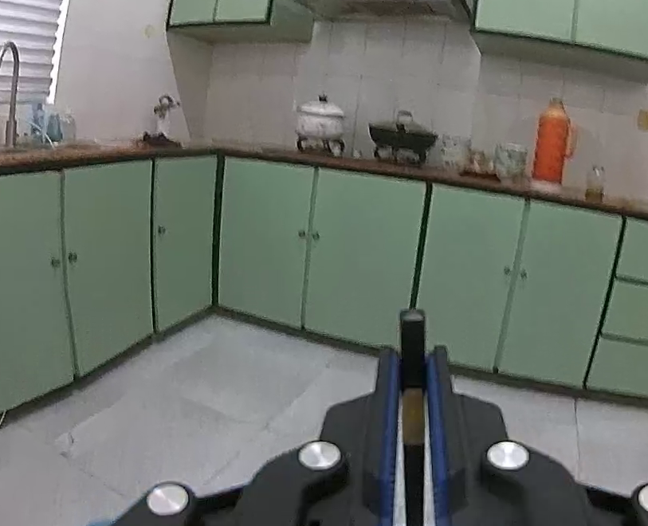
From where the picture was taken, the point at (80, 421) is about 1.36 m away.
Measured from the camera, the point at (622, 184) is 1.93 m away.
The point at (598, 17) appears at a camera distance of 1.44 m.
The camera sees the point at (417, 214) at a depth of 1.81 m.
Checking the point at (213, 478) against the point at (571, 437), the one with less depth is the point at (213, 478).
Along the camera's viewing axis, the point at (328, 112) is 2.11 m out.
